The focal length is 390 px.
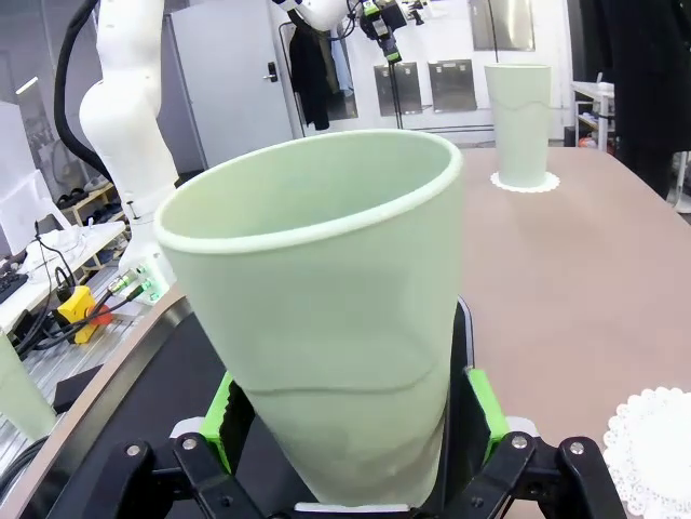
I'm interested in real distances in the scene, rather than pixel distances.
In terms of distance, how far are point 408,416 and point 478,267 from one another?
0.25 metres

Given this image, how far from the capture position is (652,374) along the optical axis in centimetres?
19.3

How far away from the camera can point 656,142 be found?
4.358 ft

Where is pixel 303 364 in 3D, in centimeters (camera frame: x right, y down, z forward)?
(-1.1, 2.2, 8.7)

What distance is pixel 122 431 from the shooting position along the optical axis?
22.4cm

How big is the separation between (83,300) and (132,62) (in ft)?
1.35

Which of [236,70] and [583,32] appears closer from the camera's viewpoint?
[583,32]

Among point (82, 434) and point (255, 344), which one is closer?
point (255, 344)

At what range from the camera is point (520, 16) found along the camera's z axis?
2884 millimetres

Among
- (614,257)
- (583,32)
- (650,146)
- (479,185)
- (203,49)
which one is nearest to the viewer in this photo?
(614,257)

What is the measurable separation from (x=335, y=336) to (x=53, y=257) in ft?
3.29

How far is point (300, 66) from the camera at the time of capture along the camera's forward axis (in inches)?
135.80

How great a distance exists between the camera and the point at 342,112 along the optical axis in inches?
147.18

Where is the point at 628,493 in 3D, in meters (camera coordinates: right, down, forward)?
(0.140, 0.112, 0.138)

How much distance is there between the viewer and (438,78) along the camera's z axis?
11.078ft

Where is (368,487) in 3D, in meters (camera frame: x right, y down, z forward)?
(0.006, 0.076, 0.124)

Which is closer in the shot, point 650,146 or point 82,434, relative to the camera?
point 82,434

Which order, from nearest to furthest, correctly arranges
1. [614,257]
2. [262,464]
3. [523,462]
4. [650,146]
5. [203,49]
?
1. [523,462]
2. [262,464]
3. [614,257]
4. [650,146]
5. [203,49]

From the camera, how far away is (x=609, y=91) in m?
2.10

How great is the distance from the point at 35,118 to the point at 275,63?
2.35m

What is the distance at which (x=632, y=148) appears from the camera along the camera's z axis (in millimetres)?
1543

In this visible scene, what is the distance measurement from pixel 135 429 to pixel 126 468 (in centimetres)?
18.6

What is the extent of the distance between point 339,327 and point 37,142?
3415 mm
